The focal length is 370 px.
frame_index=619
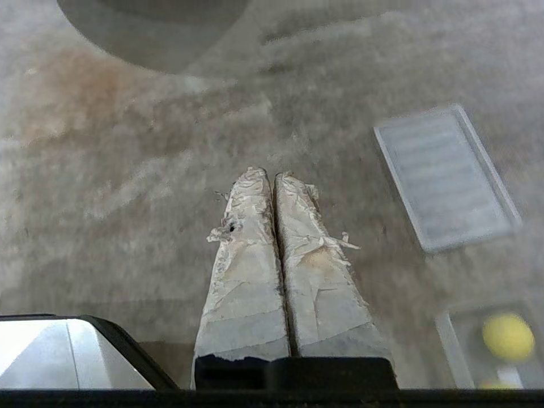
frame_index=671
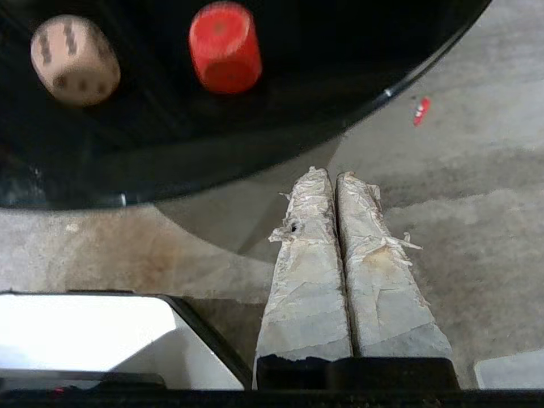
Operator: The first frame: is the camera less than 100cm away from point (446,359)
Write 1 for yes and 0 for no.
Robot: 1
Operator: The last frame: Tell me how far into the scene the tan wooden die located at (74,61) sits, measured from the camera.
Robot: Its depth is about 30.0cm.
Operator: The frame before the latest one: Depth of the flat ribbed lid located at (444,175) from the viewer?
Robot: Approximately 72.3cm.
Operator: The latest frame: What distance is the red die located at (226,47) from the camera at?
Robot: Close to 28.1cm.
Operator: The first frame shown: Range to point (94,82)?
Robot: Point (94,82) sits about 82.3cm away.
